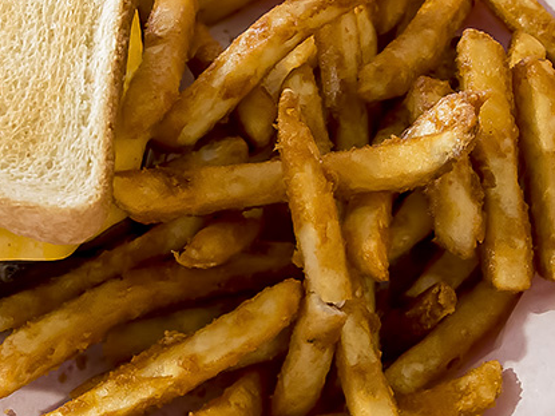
**Question:** How far is the pile of french fries at (353, 232) from the crispy fry at (269, 175)?
**Answer:** around 2.2 centimeters

**Question:** How far back from the lens is the crispy fry at (269, 175)?
**Answer:** around 24.7 centimeters

**Question:** Tell me how far into the scene the pile of french fries at (353, 232) sits, measured from the camera.
**Answer:** around 24.5 centimeters

**Question:** For the log: distance between the point at (535, 182) and the point at (7, 139)?
**Answer:** around 12.3 centimeters

**Question:** Between the point at (535, 238) and the point at (344, 175), how far is it?
**Answer:** around 5.1 centimeters

**Question:** Can you tell if the point at (344, 175) is more than 56 centimeters away from the camera? (Y/N)
**Answer:** N

